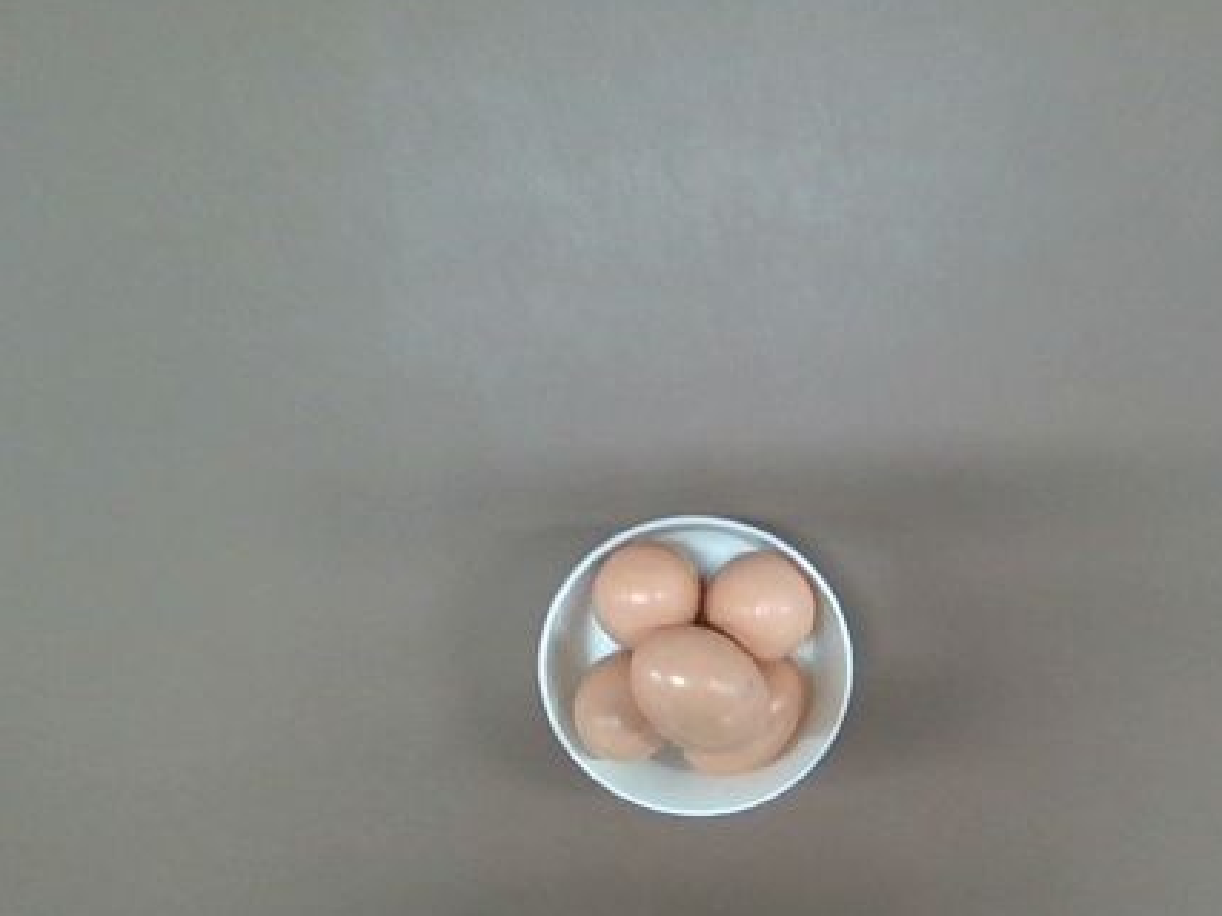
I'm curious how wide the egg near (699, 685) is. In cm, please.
5.3 cm.
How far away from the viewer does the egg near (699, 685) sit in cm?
39.2 cm.
